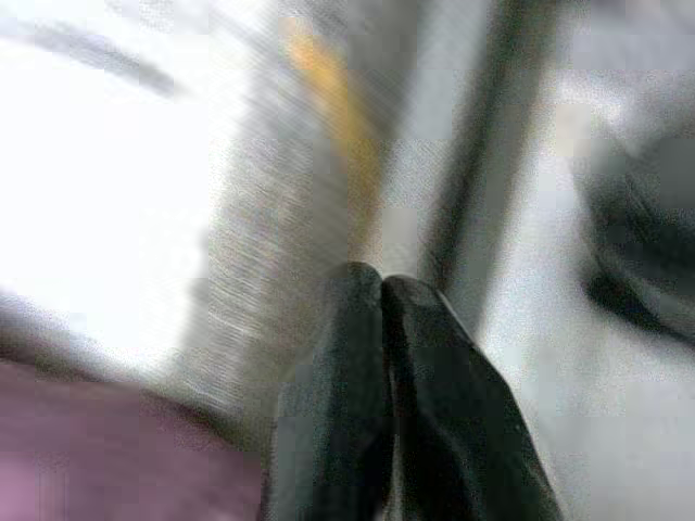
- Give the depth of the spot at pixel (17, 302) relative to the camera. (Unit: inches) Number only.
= 5.8
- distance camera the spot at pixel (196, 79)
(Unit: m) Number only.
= 0.138
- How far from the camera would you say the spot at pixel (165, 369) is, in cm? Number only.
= 13.1
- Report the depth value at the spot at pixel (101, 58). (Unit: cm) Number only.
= 15.2
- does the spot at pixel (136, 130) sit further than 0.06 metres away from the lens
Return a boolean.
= True
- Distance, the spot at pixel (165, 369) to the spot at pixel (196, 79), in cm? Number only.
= 9.0
